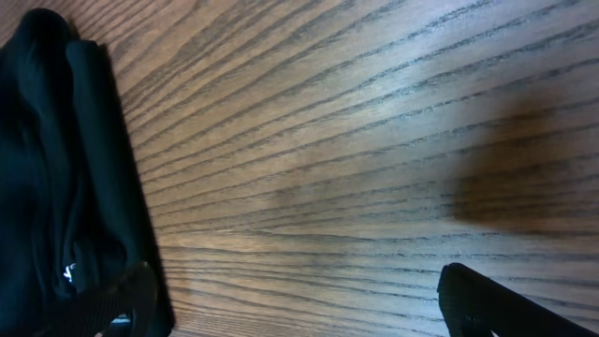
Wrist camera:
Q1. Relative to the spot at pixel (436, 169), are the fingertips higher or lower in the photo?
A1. lower

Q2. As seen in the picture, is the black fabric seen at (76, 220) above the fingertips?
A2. yes

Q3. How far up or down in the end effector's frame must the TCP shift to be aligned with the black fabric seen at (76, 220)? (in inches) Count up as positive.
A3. -1.8

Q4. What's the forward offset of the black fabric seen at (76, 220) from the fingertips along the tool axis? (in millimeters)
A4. 96

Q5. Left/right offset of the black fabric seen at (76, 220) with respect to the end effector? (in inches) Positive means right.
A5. -5.8

